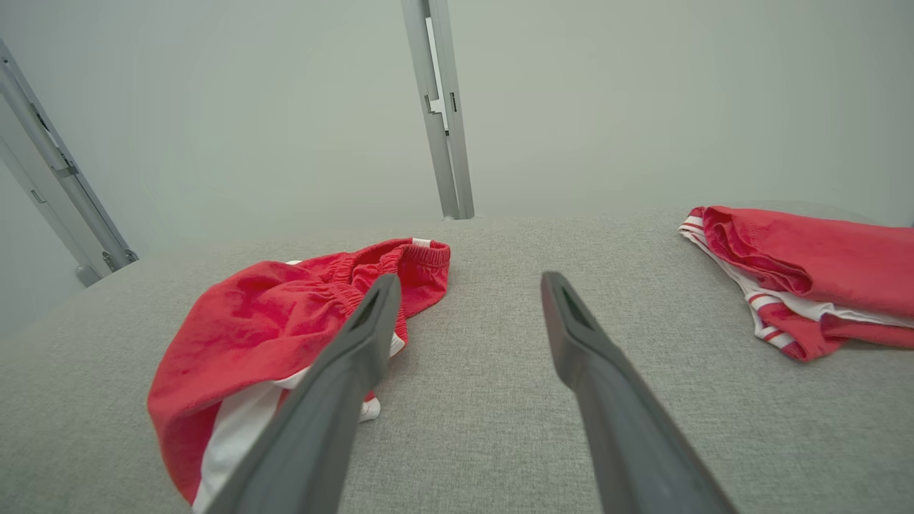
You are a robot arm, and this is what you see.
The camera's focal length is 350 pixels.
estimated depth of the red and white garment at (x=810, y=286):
0.216 m
